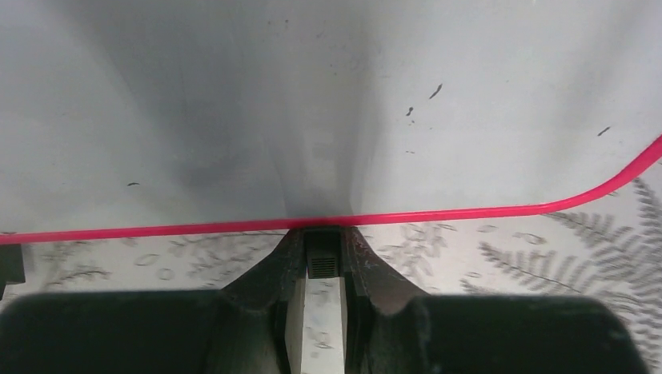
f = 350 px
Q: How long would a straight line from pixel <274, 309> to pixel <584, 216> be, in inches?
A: Around 6.3 inches
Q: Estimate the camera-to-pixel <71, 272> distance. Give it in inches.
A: Around 6.6 inches
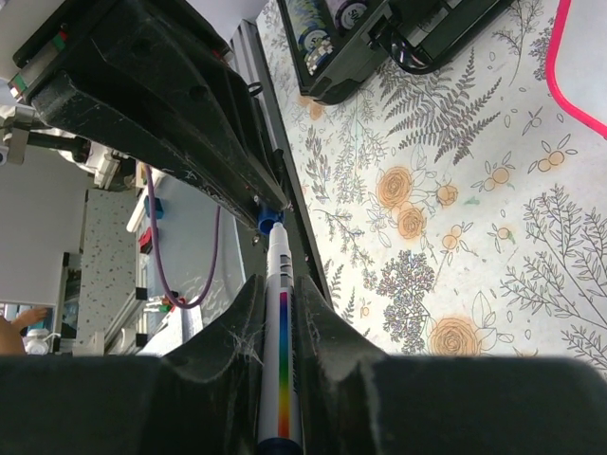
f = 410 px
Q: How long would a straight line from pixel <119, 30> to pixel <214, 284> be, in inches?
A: Around 20.4 inches
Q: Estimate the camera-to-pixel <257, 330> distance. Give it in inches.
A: Around 3.8 inches
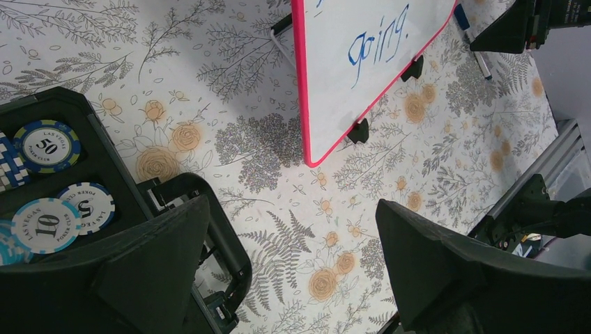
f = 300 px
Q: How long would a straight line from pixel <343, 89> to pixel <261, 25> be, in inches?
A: Around 5.5 inches
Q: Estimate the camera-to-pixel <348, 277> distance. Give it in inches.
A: Around 15.4 inches
